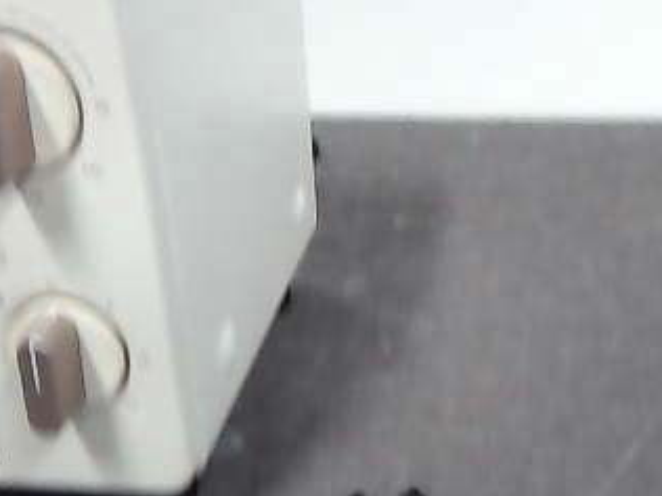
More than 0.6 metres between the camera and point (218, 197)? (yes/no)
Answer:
No.
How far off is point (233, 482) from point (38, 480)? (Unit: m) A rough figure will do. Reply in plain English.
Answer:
The segment joining point (38, 480) and point (233, 482) has a length of 0.07 metres.
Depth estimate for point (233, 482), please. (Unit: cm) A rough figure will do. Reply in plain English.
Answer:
Measured from the camera, point (233, 482) is 34 centimetres away.
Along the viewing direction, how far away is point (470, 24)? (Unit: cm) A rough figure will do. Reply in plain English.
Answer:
The range from the camera to point (470, 24) is 69 centimetres.
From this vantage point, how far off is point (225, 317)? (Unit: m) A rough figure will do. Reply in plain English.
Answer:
The z-distance from the camera to point (225, 317) is 0.32 metres.
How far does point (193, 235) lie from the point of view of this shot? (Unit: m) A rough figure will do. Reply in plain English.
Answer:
Looking through the camera, point (193, 235) is about 0.29 metres away.
